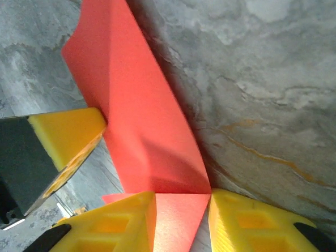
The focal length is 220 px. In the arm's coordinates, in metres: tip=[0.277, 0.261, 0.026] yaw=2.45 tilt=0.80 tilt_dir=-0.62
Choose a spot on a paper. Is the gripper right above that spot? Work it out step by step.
Paper: pixel (139, 122)
Spot straight below the gripper: (196, 188)
Gap right in the picture ≈ -0.036 m
Gap up in the picture ≈ 0.020 m
Picture right, in the arm's axes = (cos(yaw), sin(yaw)) = (cos(2.45), sin(2.45)) = (-0.770, 0.638)
Picture up, in the arm's axes = (-sin(yaw), cos(yaw)) = (-0.638, -0.770)
Move = gap right × picture right + gap up × picture up = -0.036 × (-0.770, 0.638) + 0.020 × (-0.638, -0.770) = (0.015, -0.038) m
Goal = tip + move = (0.277, 0.261) + (0.015, -0.038) = (0.292, 0.223) m
Distance to move = √(0.015² + (-0.038)²) = 0.041 m
Lined up (within 0.02 m)? 0.041 ≥ 0.02, so no
